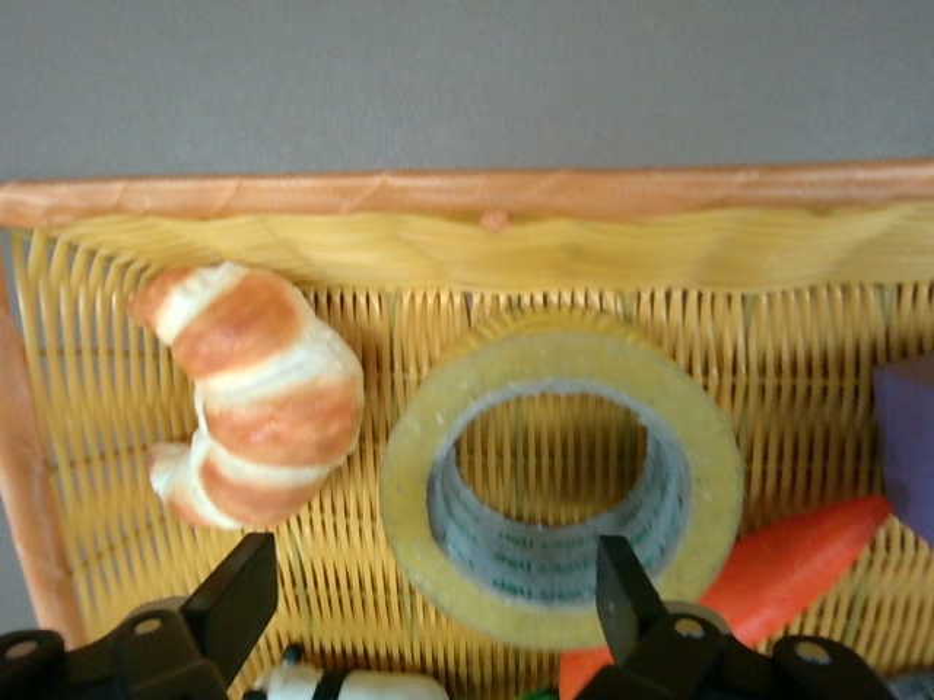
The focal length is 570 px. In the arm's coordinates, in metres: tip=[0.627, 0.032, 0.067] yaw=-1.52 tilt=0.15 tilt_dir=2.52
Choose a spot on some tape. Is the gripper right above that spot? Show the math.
Tape: at (514, 579)
Spot straight below the gripper: (450, 519)
Offset right in the image ~ 0.022 m
Offset up in the image ~ -0.024 m
Image right, in the arm's axes = (cos(yaw), sin(yaw)) = (cos(-1.52), sin(-1.52)) = (0.051, -0.999)
Image up, in the arm's axes = (-sin(yaw), cos(yaw)) = (0.999, 0.051)
Move = offset right * image right + offset up * image up = 0.022 * (0.051, -0.999) + (-0.024) * (0.999, 0.051) = (-0.023, -0.023) m
Target = tip + move = (0.627, 0.032) + (-0.023, -0.023) = (0.604, 0.009) m
Length of the move = sqrt((-0.023)**2 + (-0.023)**2) = 0.033 m
Lined up (within 0.02 m)? 0.033 >= 0.02, so no
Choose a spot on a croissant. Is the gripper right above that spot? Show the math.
Croissant: at (278, 378)
Spot straight below the gripper: (450, 519)
Offset right in the image ~ -0.052 m
Offset up in the image ~ 0.052 m
Image right, in the arm's axes = (cos(yaw), sin(yaw)) = (cos(-1.52), sin(-1.52)) = (0.051, -0.999)
Image up, in the arm's axes = (-sin(yaw), cos(yaw)) = (0.999, 0.051)
Move = offset right * image right + offset up * image up = -0.052 * (0.051, -0.999) + 0.052 * (0.999, 0.051) = (0.049, 0.055) m
Target = tip + move = (0.627, 0.032) + (0.049, 0.055) = (0.676, 0.087) m
Length of the move = sqrt(0.049**2 + 0.055**2) = 0.074 m
Lined up (within 0.02 m)? 0.074 >= 0.02, so no
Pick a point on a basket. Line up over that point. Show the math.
Basket: at (780, 280)
Spot straight below the gripper: (450, 519)
Offset right in the image ~ 0.113 m
Offset up in the image ~ 0.077 m
Image right, in the arm's axes = (cos(yaw), sin(yaw)) = (cos(-1.52), sin(-1.52)) = (0.051, -0.999)
Image up, in the arm's axes = (-sin(yaw), cos(yaw)) = (0.999, 0.051)
Move = offset right * image right + offset up * image up = 0.113 * (0.051, -0.999) + 0.077 * (0.999, 0.051) = (0.083, -0.109) m
Target = tip + move = (0.627, 0.032) + (0.083, -0.109) = (0.710, -0.077) m
Length of the move = sqrt(0.083**2 + (-0.109)**2) = 0.137 m
Lined up already (within 0.02 m)? 0.137 >= 0.02, so no
